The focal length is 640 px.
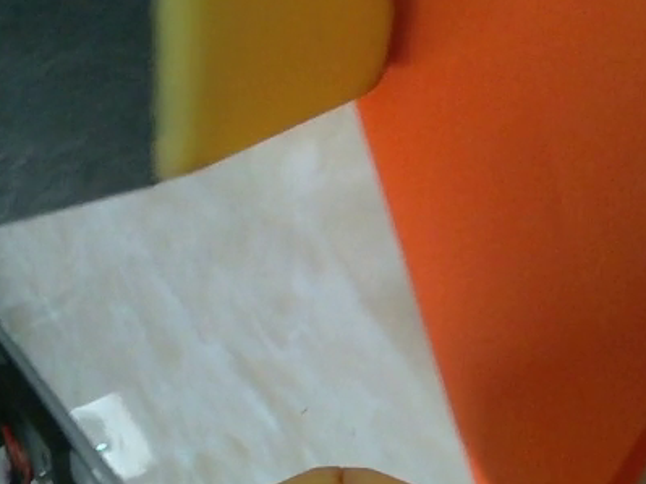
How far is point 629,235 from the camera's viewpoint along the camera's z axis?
0.080m

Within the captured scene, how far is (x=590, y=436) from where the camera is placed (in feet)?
0.301

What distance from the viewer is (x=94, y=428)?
11.21 inches

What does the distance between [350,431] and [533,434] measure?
0.049 m

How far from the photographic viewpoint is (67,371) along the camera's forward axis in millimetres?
293

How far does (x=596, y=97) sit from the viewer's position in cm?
7.9

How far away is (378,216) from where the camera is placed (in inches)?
4.55

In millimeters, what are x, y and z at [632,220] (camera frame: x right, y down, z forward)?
(39, -3, 80)

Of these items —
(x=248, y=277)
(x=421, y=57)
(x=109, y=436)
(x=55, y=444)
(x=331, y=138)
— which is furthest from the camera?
(x=55, y=444)

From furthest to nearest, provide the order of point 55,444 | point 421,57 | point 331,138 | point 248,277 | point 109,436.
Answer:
point 55,444, point 109,436, point 248,277, point 331,138, point 421,57

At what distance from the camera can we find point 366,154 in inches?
4.47

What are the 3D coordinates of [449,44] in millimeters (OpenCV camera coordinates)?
(18, -29, 94)

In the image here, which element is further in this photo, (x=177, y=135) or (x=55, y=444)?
(x=55, y=444)

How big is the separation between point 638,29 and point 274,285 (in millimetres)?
94

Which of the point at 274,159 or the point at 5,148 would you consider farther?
the point at 274,159

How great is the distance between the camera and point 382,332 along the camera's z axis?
12.3 centimetres

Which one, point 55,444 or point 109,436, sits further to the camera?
point 55,444

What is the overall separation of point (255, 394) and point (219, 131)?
0.330 ft

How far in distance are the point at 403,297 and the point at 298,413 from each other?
0.053 m

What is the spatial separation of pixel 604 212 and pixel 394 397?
2.35 inches

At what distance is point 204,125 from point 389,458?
0.276 ft

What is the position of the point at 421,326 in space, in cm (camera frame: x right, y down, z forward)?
(1.8, 1.5, 11.4)

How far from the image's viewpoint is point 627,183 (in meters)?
0.079
